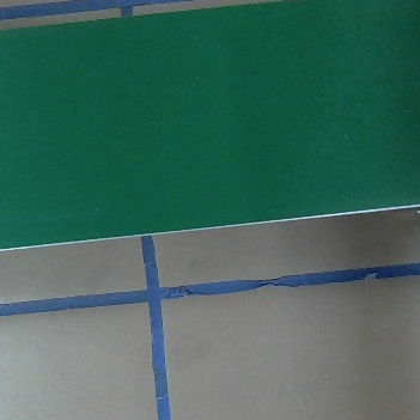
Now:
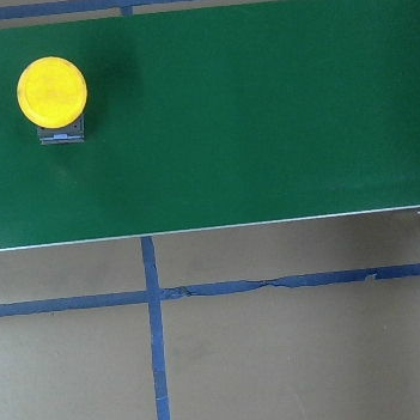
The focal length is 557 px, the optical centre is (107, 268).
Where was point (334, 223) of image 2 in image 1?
[334, 222]
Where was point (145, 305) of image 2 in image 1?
[145, 305]
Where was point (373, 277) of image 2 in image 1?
[374, 276]
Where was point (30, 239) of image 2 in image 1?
[31, 239]
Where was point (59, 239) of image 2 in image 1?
[59, 239]
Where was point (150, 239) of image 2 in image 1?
[150, 239]
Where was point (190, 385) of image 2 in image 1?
[191, 385]
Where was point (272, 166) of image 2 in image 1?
[272, 166]
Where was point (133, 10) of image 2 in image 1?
[133, 10]
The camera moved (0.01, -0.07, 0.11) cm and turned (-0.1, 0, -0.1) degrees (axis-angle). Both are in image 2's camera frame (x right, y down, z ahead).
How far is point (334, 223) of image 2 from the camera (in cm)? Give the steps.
In image 1: (334, 222)
Lens distortion: small
Without the rotation = (334, 222) rotated by (0.1, 0, 0.1) degrees = (334, 221)
Disparity in y = 221 - 223 = -2 px, too small to triangulate
Depth by eye ~ 45.2 cm
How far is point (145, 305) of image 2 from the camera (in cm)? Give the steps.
In image 1: (145, 305)
Lens distortion: small
Without the rotation = (145, 305) rotated by (0.1, 0, 0.1) degrees = (145, 304)
Disparity in y = 304 - 305 = -1 px, too small to triangulate
Depth by eye ~ 45.4 cm
